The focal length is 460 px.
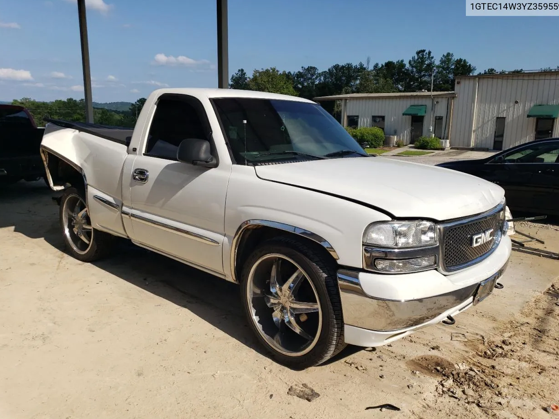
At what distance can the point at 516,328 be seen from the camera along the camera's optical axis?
397 centimetres

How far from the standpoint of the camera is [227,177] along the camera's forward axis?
348 centimetres

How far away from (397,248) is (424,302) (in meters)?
0.36

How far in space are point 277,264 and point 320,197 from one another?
2.20 ft

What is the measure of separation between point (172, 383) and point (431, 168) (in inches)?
104

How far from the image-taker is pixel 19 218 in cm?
766

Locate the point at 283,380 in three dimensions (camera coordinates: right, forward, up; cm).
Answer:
(2, 310, -116)

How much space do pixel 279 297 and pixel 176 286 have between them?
1.81 m

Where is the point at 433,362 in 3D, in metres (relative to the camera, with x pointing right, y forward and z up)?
(1.13, 3.35, -1.13)

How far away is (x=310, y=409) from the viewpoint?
279 centimetres

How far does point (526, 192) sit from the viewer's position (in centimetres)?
805

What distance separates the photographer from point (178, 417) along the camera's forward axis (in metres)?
2.70

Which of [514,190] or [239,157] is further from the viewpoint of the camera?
[514,190]

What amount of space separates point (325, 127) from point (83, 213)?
3.01 metres

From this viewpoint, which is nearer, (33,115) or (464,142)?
(33,115)

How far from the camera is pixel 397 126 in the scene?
37163mm

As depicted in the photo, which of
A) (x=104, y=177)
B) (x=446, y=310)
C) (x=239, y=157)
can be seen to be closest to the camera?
(x=446, y=310)

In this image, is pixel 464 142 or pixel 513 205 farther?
pixel 464 142

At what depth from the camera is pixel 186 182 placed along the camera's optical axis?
12.4 feet

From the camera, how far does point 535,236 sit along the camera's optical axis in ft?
23.6

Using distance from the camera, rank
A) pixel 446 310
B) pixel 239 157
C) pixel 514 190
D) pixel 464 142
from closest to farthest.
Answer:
pixel 446 310
pixel 239 157
pixel 514 190
pixel 464 142

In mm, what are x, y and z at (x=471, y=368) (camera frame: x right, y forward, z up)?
(1383, 3281, -1143)

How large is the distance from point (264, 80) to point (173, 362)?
173 feet
